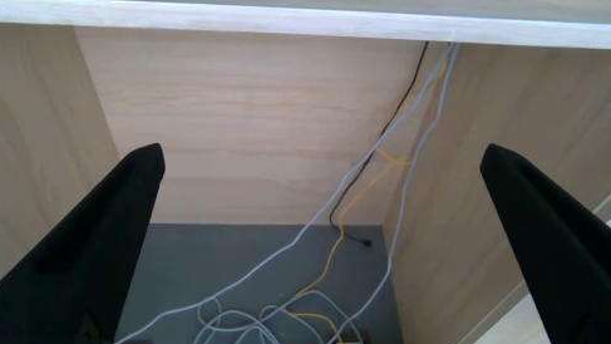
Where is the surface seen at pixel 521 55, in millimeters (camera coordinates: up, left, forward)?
(174, -325, 635)

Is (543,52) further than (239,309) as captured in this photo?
No

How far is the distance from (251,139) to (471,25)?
0.773 metres

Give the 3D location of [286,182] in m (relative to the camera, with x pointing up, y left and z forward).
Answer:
(-0.033, 0.053, 1.153)

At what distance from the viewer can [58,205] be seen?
76.5cm

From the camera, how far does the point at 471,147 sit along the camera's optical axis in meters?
0.773

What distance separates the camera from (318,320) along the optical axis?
1.104 meters

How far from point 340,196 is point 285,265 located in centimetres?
25.2

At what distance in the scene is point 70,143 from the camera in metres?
0.801

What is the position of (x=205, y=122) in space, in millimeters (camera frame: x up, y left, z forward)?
(115, 238, 983)

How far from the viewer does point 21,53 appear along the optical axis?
2.104 feet

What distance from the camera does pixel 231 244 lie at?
3.990 feet

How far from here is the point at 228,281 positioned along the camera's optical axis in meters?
1.146

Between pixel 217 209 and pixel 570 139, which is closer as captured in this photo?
pixel 570 139

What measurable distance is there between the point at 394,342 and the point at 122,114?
2.911 ft

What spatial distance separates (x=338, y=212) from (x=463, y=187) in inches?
19.77

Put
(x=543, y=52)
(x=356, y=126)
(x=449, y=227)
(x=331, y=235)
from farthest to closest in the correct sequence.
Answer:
(x=331, y=235) → (x=356, y=126) → (x=449, y=227) → (x=543, y=52)

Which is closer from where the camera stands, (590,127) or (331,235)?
(590,127)

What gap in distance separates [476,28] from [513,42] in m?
0.034

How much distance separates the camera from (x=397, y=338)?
109.9cm

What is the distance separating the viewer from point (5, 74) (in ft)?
1.988

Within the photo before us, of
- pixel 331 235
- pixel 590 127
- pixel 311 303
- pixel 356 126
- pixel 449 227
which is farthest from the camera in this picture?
pixel 331 235

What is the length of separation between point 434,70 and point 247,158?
0.497m
